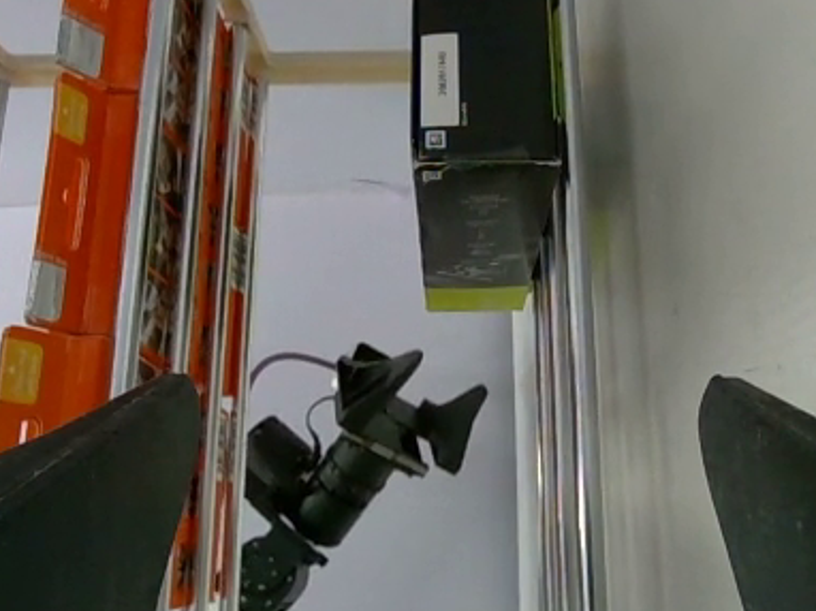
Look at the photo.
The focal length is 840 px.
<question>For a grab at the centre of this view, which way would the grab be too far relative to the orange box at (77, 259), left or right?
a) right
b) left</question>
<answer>a)</answer>
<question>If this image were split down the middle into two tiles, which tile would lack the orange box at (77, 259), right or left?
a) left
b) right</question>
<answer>b)</answer>
